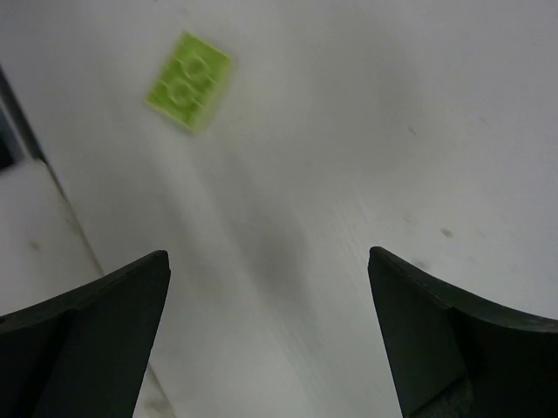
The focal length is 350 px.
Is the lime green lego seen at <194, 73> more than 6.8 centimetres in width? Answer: No
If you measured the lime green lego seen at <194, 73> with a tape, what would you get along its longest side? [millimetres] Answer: 50 millimetres
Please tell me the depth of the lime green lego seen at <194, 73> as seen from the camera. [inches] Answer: 8.2 inches
